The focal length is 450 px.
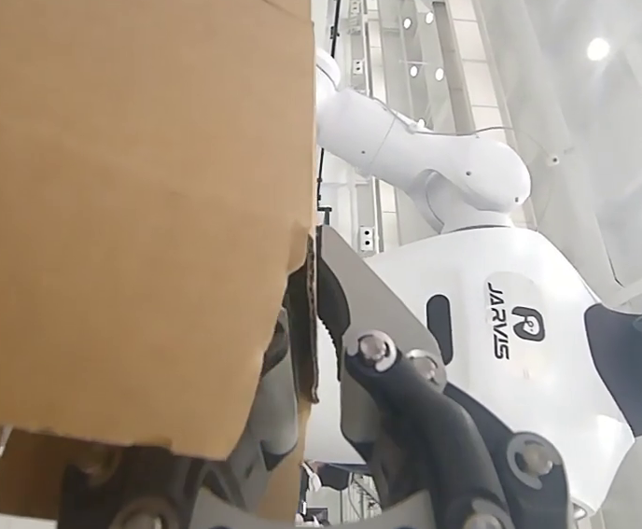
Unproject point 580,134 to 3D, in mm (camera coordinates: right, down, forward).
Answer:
(2943, -1463, 4915)

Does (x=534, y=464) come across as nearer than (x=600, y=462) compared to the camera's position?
Yes

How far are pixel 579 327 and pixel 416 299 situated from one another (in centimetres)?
15.7

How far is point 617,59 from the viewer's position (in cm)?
453.5

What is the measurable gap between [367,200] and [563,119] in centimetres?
260.3

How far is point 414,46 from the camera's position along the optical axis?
679.8cm

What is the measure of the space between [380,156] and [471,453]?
55.9 centimetres

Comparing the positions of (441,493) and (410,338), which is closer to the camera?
(441,493)

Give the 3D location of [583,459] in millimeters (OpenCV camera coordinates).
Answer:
(232, 172, 397)

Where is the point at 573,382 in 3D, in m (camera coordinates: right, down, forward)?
(0.225, 0.105, 0.401)

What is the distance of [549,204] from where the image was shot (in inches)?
205.64

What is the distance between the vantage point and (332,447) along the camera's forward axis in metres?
0.456

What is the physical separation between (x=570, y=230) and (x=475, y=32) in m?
3.158

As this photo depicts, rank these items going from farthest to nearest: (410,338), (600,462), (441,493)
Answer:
1. (600,462)
2. (410,338)
3. (441,493)

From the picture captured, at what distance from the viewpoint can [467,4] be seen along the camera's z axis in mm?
6175

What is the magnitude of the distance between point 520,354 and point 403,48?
24.241 feet

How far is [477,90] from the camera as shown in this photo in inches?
228.74

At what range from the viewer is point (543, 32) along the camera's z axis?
539.6cm

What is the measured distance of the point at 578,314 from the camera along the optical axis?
43.7 centimetres

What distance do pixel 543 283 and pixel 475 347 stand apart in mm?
103

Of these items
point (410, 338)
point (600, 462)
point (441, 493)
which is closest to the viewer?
point (441, 493)

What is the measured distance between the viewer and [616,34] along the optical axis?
4.515 m

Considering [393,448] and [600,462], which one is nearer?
[393,448]
